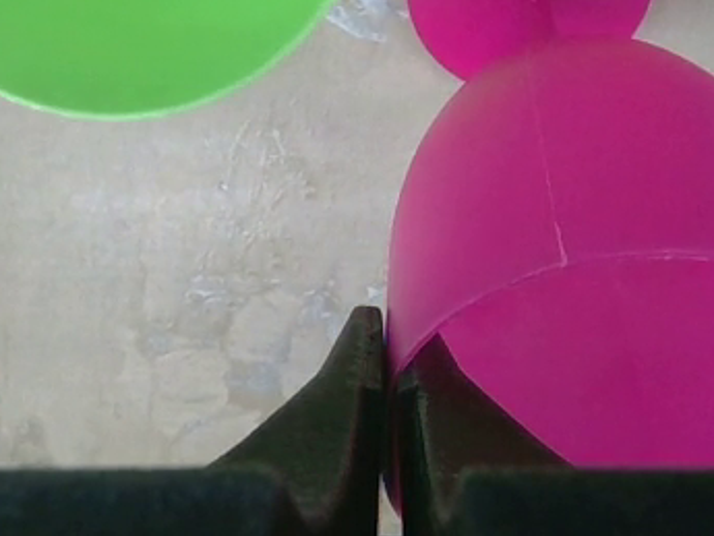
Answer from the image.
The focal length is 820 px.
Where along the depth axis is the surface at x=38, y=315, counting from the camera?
354 mm from the camera.
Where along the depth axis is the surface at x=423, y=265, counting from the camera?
124 mm from the camera.
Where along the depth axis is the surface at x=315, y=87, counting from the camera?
286 mm from the camera.
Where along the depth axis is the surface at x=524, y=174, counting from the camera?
117 mm from the camera.
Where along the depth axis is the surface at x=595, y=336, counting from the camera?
173 mm from the camera.
